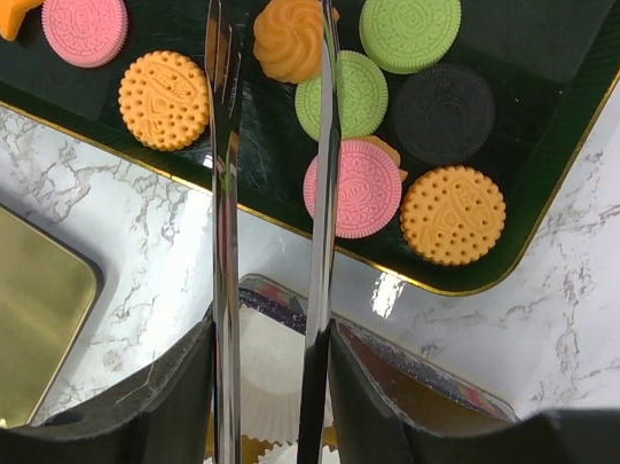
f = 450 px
which way does the orange swirl cookie at (289, 28) need to move to get to the round orange cookie at (164, 88)? left or right?
Answer:
left
Will moving the gripper forward by 20 cm undershoot the round orange cookie at (164, 88) at the fingertips? True or false?
Answer:
false
do the fingertips overshoot the orange swirl cookie at (289, 28) when the gripper goes 9 cm forward? True or false?
Answer:
false
